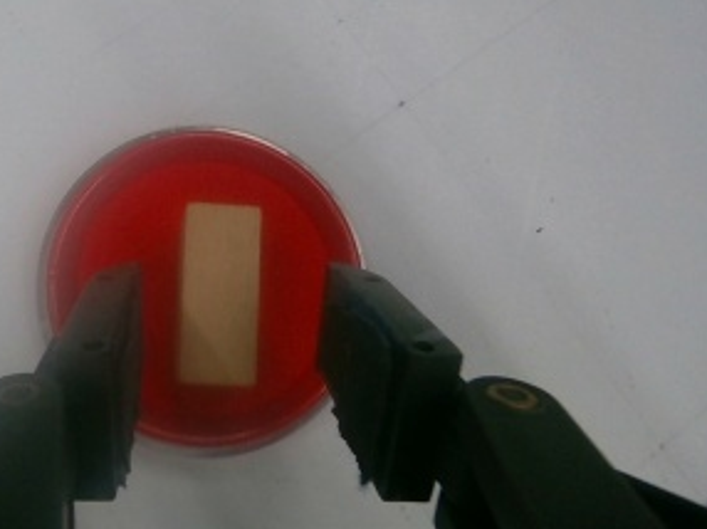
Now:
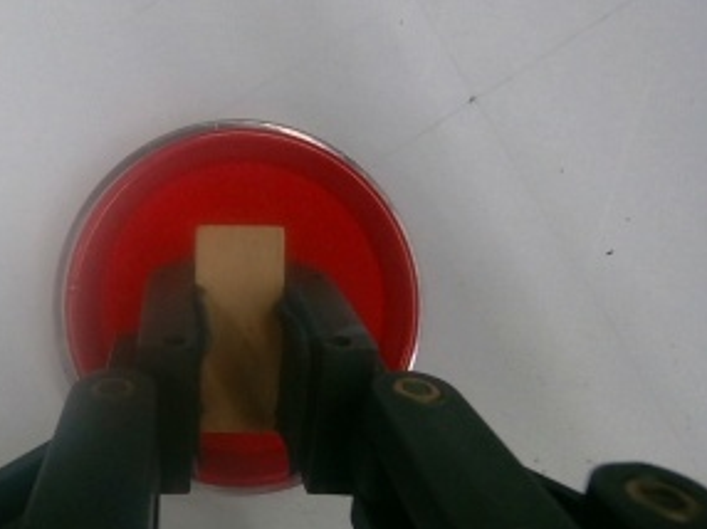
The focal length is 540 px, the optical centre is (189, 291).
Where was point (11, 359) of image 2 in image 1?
[2, 347]
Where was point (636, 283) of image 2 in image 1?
[567, 255]
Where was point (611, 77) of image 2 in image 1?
[522, 79]
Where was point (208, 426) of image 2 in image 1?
[179, 391]
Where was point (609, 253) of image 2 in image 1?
[538, 230]
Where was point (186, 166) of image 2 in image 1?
[149, 166]
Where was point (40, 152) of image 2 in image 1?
[24, 165]
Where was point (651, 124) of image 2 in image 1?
[562, 117]
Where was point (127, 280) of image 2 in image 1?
[102, 267]
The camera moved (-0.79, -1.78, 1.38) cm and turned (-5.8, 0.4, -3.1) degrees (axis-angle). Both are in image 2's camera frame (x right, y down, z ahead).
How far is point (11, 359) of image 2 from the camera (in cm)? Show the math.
Same point in image 1: (2, 347)
Lens distortion: small
With the camera's turn undone = (2, 347) rotated by (5.8, -0.4, 3.1) degrees = (-3, 282)
Disparity in y = 282 - 359 = -77 px
Pixels from centre = 282 - 291 = -9 px
Depth = (focal length * move down - pixels from centre * move ahead) / disparity = (540 * (-1.78) - (-9) * 1.38) / (-77) = (-961.2 - (-12.42)) / (-77) = -948.78 / (-77) = 12.3 cm
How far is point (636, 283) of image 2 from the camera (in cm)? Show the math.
Same point in image 1: (567, 255)
Lens distortion: small
With the camera's turn undone = (567, 255) rotated by (5.8, -0.4, 3.1) degrees = (568, 221)
Disparity in x = 568 - 636 = -68 px
Pixels from centre = 568 - 189 = 379 px
Depth = (focal length * move right - pixels from centre * move ahead) / disparity = (540 * (-0.79) - 379 * 1.38) / (-68) = (-426.6 - 523.02) / (-68) = -949.62 / (-68) = 14.0 cm
